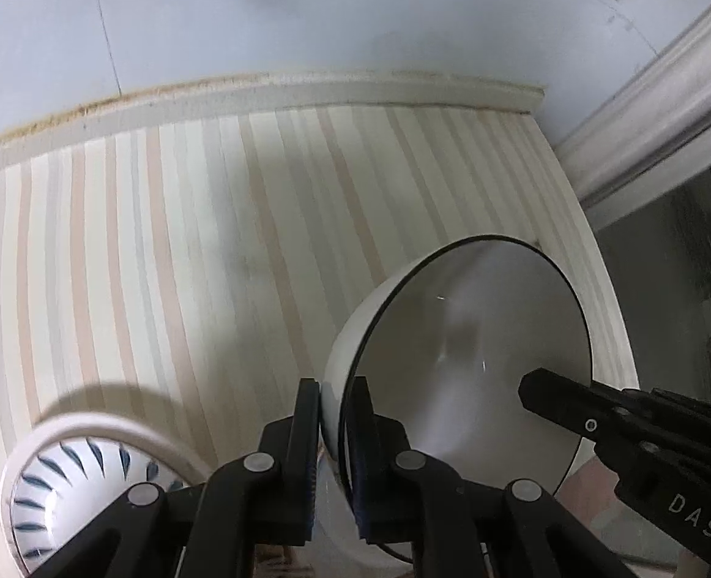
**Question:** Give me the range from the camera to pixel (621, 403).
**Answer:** Close to 4.4 in.

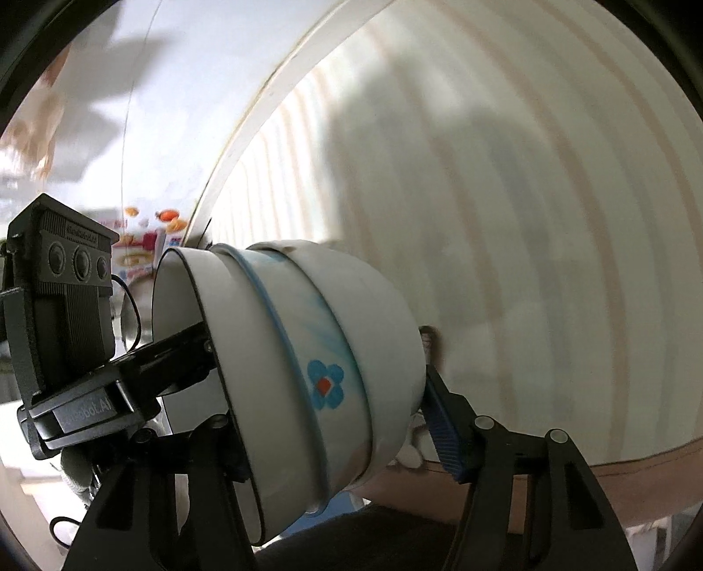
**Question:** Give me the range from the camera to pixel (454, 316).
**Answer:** Close to 7.2 in.

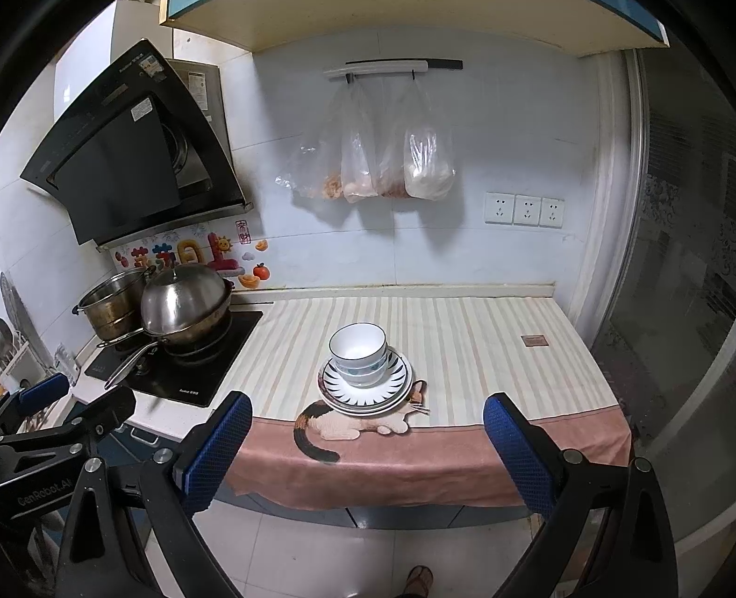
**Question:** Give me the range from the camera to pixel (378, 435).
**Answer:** Close to 20.1 in.

